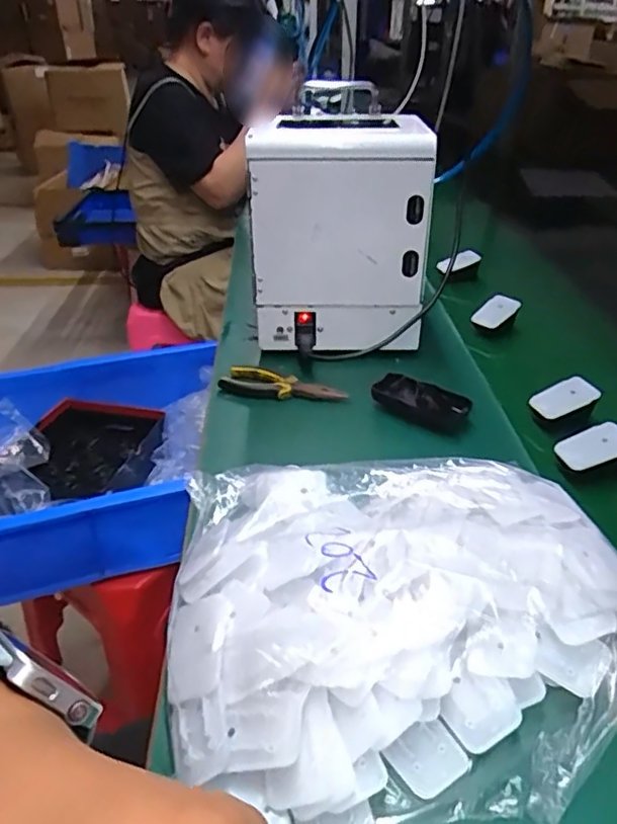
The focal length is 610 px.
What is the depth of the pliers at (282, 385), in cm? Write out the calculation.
Edges: (217, 382), (347, 394)
True size across the view ≈ 15.8 cm
Size in the image = √((347 − 217)² + (394 − 382)²) = 131 px
Distance from the camera = focal length × true size ÷ size in the image = 610 × 15.8 ÷ 131 = 73.6 cm
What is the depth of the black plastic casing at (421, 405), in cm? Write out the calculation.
Edges: (372, 385), (466, 420)
True size across the view ≈ 11.5 cm
Size in the image = √((466 − 372)² + (420 − 385)²) = 100 px
Distance from the camera = focal length × true size ÷ size in the image = 610 × 11.5 ÷ 100 = 70.2 cm
